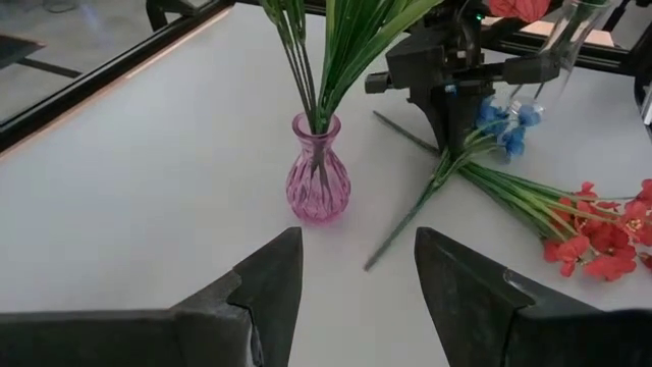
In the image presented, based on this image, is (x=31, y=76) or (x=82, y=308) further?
(x=31, y=76)

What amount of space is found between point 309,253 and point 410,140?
0.201 metres

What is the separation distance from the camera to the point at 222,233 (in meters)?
0.318

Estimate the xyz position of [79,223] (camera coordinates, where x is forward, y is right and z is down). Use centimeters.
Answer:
(32.0, -24.5, 3.6)

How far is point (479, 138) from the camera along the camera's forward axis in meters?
0.363

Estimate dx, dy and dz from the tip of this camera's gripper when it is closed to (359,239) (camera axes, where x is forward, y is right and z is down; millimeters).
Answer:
(208, 18, 31)

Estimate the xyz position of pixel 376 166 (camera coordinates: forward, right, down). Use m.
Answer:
(0.381, 0.054, -0.023)

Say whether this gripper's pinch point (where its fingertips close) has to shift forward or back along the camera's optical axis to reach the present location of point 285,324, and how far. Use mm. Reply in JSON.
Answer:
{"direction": "back", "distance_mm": 27}

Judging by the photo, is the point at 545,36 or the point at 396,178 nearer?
the point at 396,178

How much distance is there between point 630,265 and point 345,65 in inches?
11.32

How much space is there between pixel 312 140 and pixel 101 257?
22.4 cm

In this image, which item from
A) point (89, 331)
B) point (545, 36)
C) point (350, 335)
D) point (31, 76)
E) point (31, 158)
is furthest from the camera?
point (31, 76)

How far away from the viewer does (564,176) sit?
0.378 m

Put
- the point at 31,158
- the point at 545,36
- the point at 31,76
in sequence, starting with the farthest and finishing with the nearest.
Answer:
the point at 31,76 → the point at 545,36 → the point at 31,158

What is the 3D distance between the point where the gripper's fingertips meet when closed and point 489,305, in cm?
5.0

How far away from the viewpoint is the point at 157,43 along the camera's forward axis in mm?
541

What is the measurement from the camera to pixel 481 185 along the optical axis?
358 millimetres

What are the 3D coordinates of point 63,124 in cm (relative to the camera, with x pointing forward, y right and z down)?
(41.6, -33.9, -7.9)

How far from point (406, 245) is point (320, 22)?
47.5 centimetres

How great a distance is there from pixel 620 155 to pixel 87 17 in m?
3.325

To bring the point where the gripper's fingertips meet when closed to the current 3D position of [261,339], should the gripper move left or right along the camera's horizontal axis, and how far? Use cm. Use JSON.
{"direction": "left", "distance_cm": 2.3}

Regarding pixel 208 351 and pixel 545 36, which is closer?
pixel 208 351

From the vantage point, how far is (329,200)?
0.292 metres

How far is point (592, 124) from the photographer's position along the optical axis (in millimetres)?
442

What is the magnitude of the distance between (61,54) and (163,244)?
2.613 m

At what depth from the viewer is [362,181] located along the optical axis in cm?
36.5

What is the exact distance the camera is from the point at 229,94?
1.535 feet
